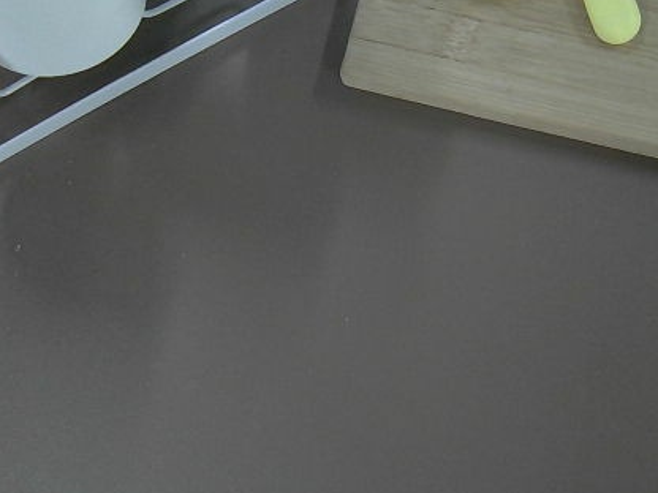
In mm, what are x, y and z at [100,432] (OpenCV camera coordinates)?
(-118, 96, 381)

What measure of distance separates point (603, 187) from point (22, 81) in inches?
12.02

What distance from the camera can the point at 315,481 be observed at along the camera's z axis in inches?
14.44

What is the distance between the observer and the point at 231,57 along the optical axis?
0.390 metres

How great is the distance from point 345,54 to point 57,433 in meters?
0.245

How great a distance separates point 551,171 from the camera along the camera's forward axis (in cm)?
36.7

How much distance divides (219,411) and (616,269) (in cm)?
21.1

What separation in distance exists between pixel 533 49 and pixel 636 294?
13.0 cm

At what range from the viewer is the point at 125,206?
0.389 m

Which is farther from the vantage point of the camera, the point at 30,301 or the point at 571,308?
the point at 30,301

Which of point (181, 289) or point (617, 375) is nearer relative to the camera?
point (617, 375)

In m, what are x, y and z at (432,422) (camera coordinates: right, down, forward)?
(0.051, 0.087, 0.363)

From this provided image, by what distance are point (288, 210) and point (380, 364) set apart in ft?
0.299

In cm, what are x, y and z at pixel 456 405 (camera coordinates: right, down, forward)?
(6.3, 7.9, 36.2)

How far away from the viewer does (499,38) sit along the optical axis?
0.362 metres

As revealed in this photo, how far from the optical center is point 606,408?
0.355 m

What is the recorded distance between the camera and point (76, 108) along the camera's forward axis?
15.30 inches

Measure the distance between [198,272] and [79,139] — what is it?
0.317 ft

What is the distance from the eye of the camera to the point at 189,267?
383 mm

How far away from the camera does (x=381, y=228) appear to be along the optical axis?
0.373 m
